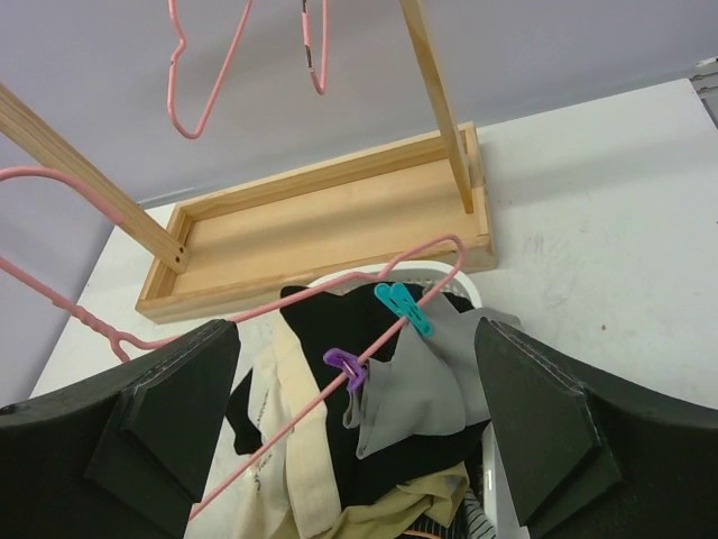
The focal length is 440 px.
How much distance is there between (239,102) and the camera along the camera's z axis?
779mm

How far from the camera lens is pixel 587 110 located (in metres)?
0.655

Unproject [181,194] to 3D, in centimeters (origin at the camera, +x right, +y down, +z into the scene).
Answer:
(-39.0, -16.3, 97.7)

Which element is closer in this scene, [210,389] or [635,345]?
[210,389]

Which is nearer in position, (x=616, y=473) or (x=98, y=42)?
(x=616, y=473)

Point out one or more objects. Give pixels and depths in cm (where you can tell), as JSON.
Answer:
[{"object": "purple clip", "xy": [346, 367]}, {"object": "black cloth", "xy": [325, 326], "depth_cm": 44.8}, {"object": "grey underwear", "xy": [421, 383], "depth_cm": 34.5}, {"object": "teal clip", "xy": [402, 309]}]

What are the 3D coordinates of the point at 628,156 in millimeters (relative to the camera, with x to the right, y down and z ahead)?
(362, -148, 582)

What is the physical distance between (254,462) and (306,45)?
56.0cm

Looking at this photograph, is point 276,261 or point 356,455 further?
point 276,261

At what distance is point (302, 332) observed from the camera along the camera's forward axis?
46.4cm

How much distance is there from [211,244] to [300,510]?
57.3cm

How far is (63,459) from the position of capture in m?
0.065

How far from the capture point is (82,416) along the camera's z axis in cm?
7.0

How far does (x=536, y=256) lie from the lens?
0.551 m

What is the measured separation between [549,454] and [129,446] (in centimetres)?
8.3

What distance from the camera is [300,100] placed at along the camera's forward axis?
76.6 centimetres

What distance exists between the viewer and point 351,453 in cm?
35.0

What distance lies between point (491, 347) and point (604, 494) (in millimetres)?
61
